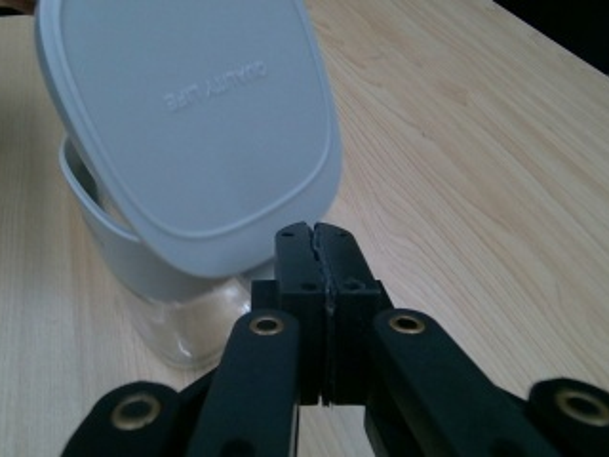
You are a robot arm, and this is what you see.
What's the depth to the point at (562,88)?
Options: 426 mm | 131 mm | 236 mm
426 mm
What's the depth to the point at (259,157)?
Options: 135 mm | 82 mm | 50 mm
135 mm
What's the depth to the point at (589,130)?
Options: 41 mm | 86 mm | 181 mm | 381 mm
381 mm
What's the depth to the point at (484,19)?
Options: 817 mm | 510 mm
510 mm
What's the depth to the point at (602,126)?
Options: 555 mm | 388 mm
388 mm
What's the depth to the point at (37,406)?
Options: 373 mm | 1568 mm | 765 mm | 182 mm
182 mm
